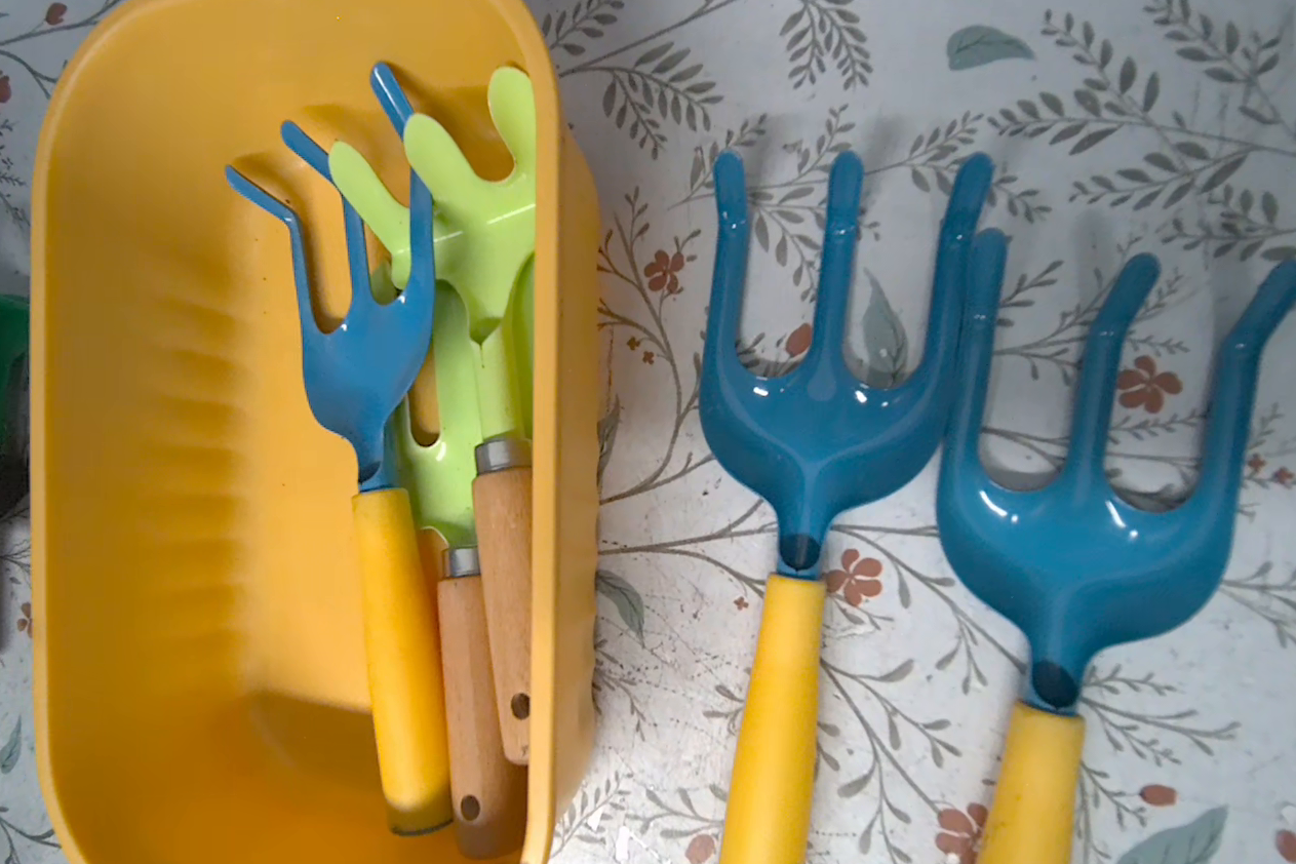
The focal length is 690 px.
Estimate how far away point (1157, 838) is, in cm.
19.1
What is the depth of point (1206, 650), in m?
0.187
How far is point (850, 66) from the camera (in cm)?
20.9
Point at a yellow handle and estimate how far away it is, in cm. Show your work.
Position in the image: (767, 825)
Edge pixels: (734, 763), (812, 775)
Size in the image = √((812 − 734)² + (775 − 763)²) = 79 px
Real size ≈ 2.3 cm
Distance = focal length × real size ÷ size in the image = 690 × 2.3 ÷ 79 = 20.1 cm
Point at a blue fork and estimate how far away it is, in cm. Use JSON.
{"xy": [821, 440], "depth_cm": 20.1}
